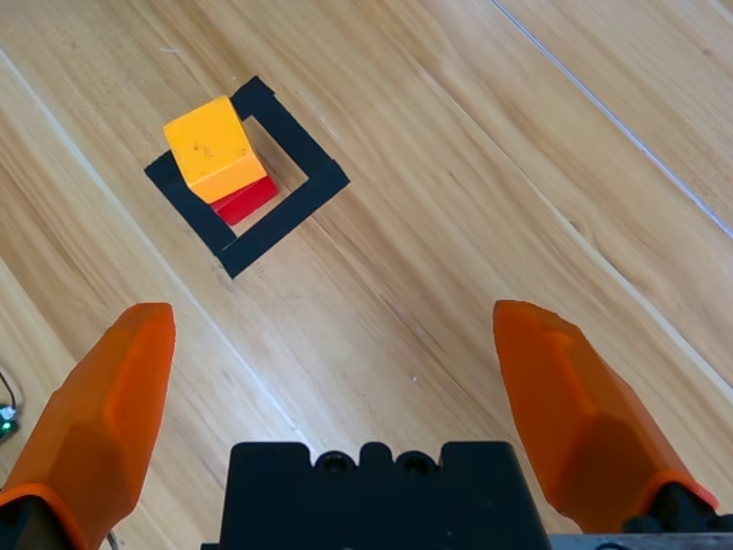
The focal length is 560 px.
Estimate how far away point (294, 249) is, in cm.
37.1
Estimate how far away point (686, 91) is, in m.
0.353
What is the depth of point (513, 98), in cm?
36.6
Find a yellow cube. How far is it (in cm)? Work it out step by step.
Position in the image: (219, 164)
Endpoints: (193, 111), (233, 192)
Size in pixels = sqrt((233 - 193)^2 + (192 - 111)^2) = 90 px
Real size: about 5.0 cm
Depth = focal length * real size / size in pixels = 560 * 5.0 / 90 = 31.1 cm
